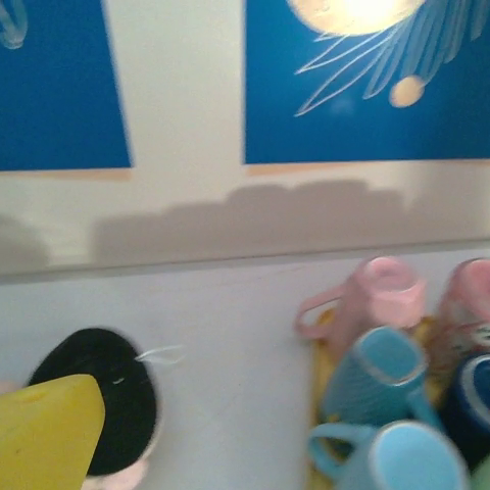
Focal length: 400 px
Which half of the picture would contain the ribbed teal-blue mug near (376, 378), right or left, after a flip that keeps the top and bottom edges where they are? left
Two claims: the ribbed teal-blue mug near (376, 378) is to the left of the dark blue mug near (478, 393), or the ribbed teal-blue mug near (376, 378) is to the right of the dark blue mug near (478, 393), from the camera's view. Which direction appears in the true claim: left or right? left
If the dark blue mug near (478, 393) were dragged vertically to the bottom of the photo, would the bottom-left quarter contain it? no
